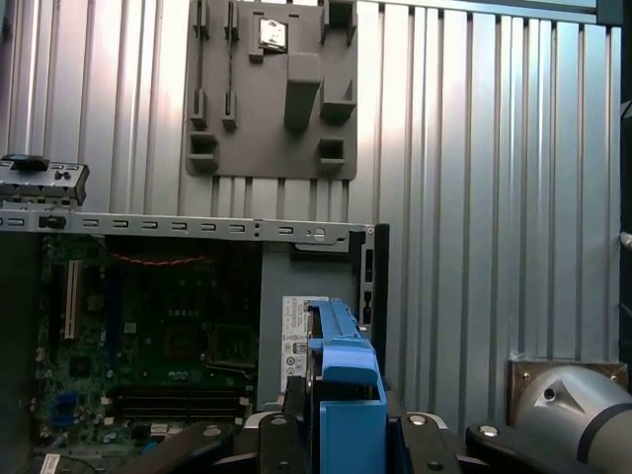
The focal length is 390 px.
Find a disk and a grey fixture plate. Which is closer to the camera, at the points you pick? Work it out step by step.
Disk: at (345, 375), depth ≈ 11.8 cm
Grey fixture plate: at (272, 89), depth ≈ 47.9 cm
Comparison: 11.8 < 47.9
Answer: disk
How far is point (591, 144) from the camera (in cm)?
52.6
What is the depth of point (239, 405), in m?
0.443
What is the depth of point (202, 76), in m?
0.471
